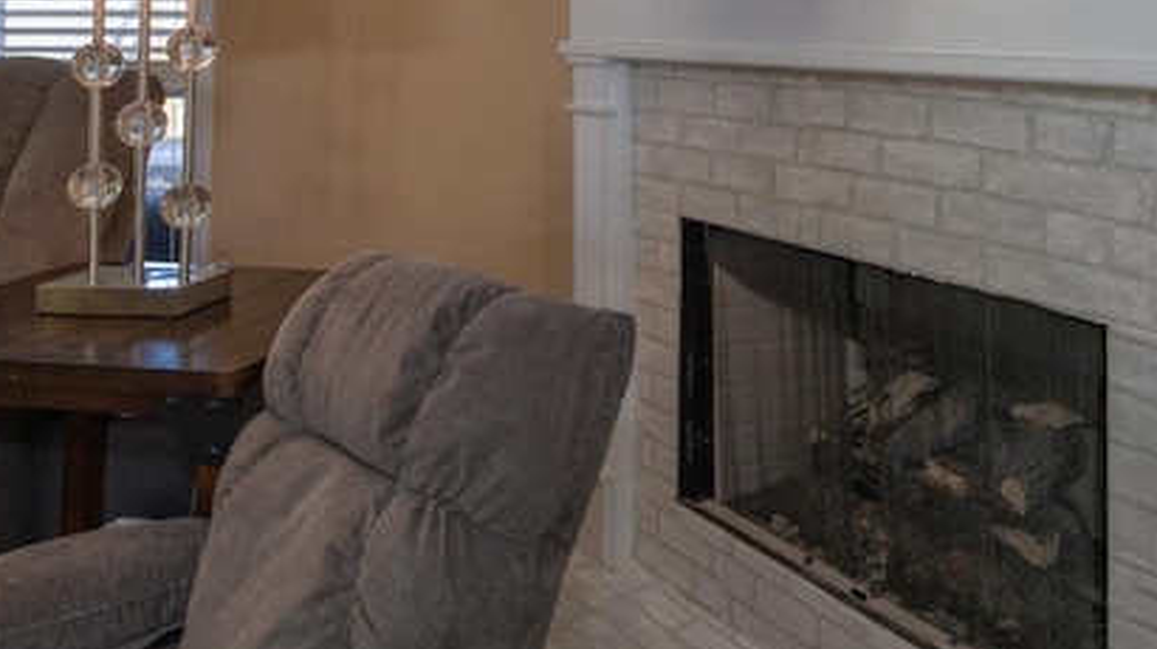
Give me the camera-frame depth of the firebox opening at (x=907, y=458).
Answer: I'd estimate 84.7 inches.
